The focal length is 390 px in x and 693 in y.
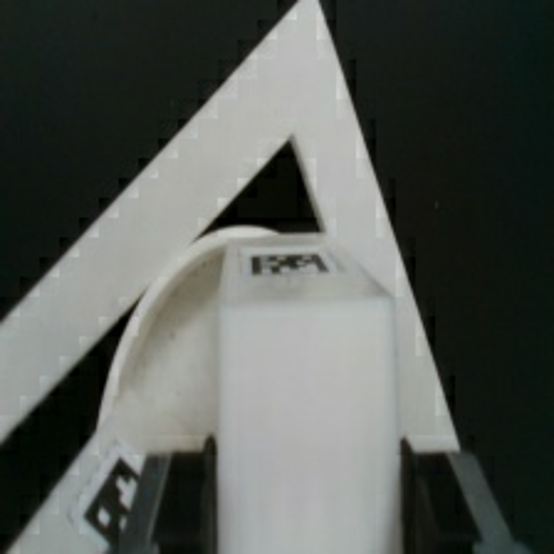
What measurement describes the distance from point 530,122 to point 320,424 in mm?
142

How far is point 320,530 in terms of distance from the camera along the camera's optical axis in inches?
3.08

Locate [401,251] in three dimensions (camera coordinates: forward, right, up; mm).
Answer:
(169, 52, 5)

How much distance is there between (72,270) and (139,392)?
3.9 cm

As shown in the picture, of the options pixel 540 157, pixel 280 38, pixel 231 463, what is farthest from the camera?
pixel 540 157

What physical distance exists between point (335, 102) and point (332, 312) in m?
0.068

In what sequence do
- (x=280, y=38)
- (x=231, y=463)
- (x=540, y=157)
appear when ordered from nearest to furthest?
1. (x=231, y=463)
2. (x=280, y=38)
3. (x=540, y=157)

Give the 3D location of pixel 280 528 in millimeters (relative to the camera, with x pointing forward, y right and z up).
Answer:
(78, 0, -29)

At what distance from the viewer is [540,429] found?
17.8 cm

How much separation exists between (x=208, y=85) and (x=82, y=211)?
0.060m

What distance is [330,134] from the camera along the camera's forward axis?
13.6cm

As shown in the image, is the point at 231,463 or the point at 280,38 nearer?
the point at 231,463

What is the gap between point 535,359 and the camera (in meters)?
0.175

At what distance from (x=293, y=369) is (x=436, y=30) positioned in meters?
0.125

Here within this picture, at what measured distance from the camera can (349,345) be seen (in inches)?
3.13

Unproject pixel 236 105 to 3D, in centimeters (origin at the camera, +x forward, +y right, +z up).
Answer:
(13.4, -1.5, 3.2)

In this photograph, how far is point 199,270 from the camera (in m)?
0.157

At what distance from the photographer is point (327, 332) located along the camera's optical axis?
7.9 centimetres

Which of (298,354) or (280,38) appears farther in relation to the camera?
(280,38)

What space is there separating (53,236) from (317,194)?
0.112m

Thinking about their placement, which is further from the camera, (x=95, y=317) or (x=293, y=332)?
(x=95, y=317)

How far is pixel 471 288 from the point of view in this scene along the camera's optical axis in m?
0.172

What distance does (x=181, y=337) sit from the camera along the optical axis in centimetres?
16.2
